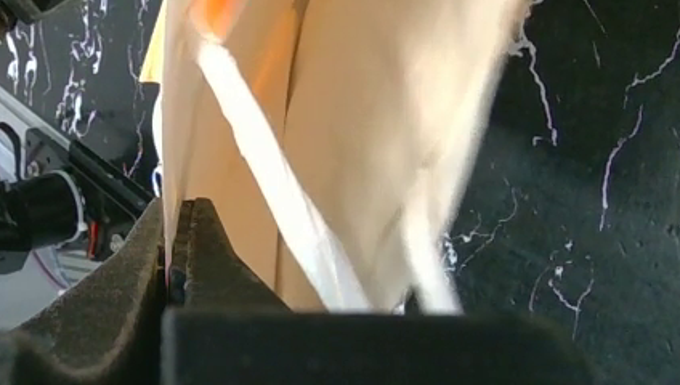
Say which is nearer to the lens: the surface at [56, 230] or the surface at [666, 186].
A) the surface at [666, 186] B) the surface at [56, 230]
A
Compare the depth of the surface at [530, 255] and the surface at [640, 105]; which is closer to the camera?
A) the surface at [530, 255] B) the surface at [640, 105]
B
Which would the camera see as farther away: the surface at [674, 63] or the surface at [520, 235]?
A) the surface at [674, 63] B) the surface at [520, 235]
B
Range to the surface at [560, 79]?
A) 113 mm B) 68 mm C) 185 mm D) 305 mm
D
